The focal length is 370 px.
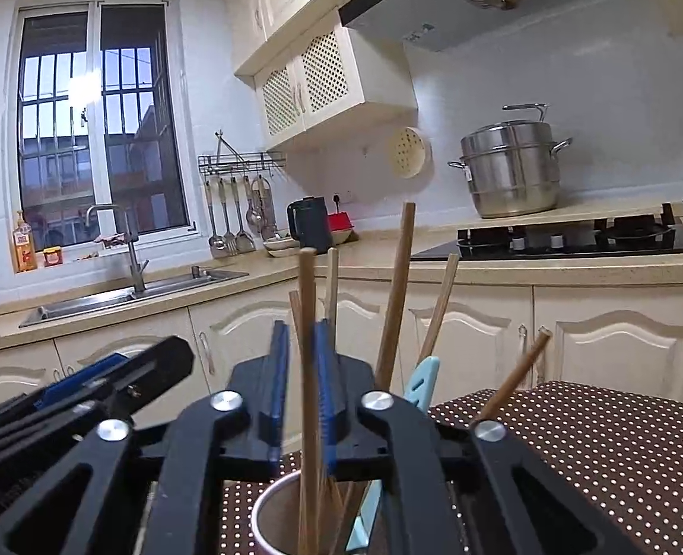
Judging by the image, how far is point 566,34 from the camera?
816 mm

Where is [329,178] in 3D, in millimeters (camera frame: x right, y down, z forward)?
(-62, -524, 1898)

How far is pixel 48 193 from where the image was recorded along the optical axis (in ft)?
3.913

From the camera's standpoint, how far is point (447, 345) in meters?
0.863

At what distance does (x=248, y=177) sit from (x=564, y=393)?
1.646 m

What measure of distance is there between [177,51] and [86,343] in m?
1.485

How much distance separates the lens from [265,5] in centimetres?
127.1

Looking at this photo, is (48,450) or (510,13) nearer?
(48,450)

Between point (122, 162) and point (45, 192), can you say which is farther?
point (122, 162)

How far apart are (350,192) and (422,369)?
5.636 ft

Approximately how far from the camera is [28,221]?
3.734ft

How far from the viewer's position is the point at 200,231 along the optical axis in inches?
63.31

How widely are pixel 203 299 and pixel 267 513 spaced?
0.960 meters

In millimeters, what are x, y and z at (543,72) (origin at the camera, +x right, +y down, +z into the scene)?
(697, -648, 939)

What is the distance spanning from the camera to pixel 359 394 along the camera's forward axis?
0.086 m

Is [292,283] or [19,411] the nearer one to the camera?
[19,411]

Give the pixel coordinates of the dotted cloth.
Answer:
[596, 464]

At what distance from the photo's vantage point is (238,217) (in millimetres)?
1682
